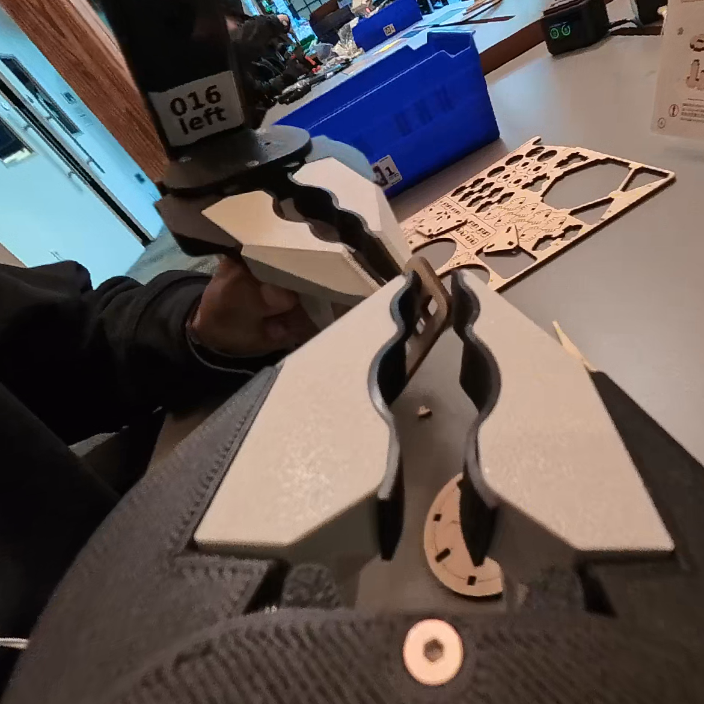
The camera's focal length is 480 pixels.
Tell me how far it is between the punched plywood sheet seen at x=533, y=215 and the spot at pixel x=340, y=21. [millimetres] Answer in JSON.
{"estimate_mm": 2492}

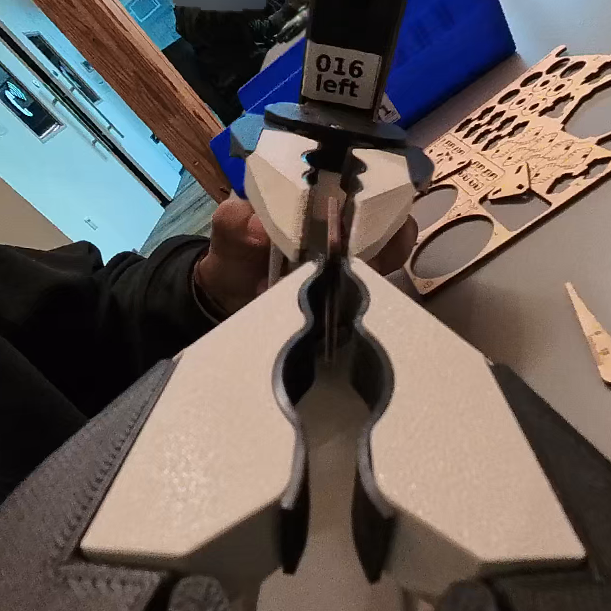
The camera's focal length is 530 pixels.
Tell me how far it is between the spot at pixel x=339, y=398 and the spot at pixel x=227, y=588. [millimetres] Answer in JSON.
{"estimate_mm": 209}

